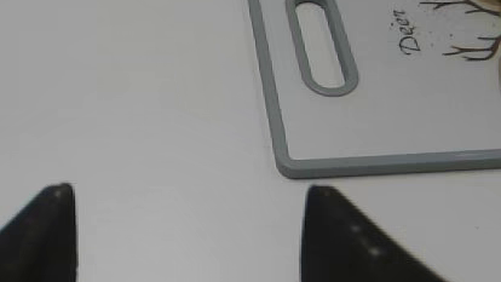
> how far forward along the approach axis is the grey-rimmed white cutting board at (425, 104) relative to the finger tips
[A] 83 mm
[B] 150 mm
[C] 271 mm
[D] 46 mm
C
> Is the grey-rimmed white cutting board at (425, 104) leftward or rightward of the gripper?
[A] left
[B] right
B
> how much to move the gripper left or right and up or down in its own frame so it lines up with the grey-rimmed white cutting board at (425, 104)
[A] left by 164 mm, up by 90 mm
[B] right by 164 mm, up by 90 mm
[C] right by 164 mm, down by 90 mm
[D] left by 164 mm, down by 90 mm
C
